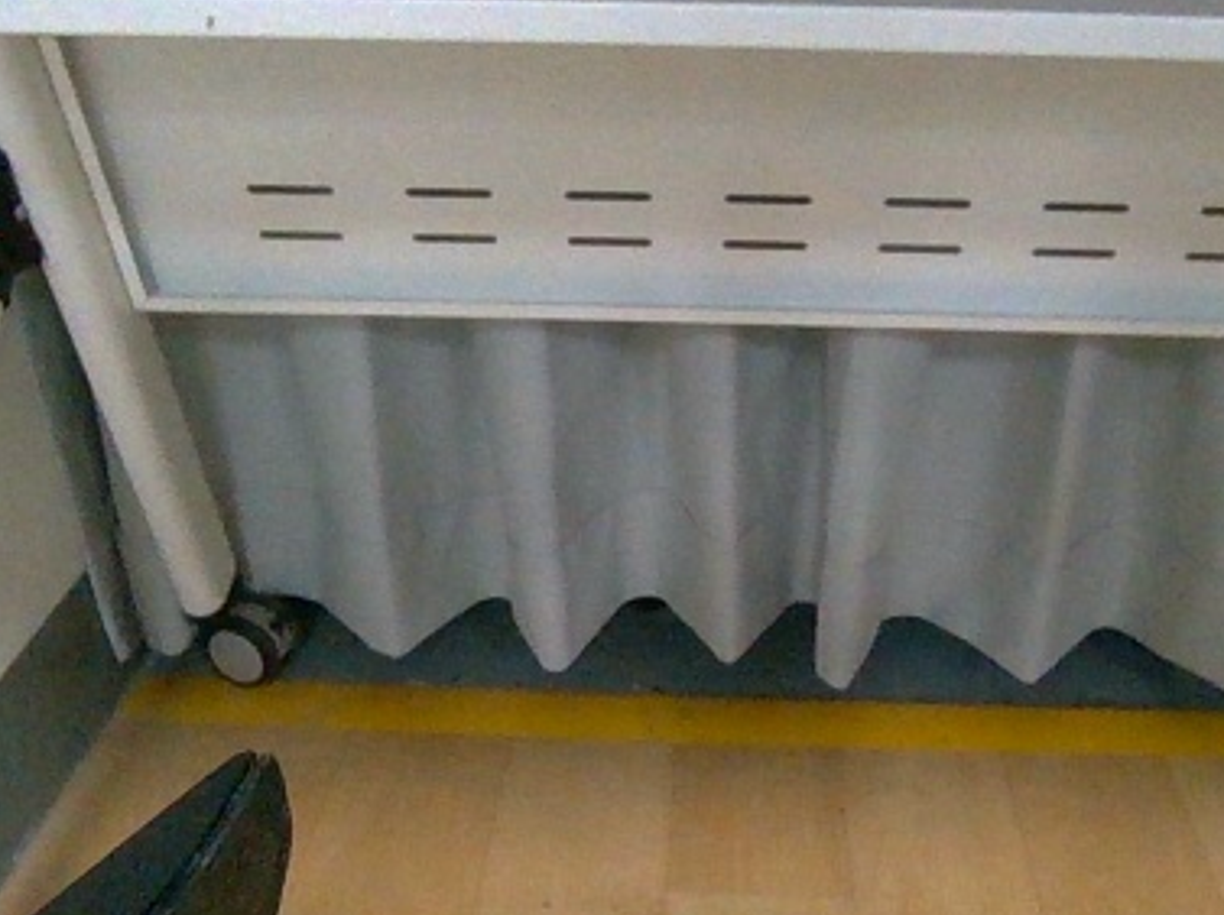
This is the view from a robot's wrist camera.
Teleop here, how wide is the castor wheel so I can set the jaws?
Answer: 6.7 centimetres.
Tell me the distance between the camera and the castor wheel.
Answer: 92.8 centimetres.
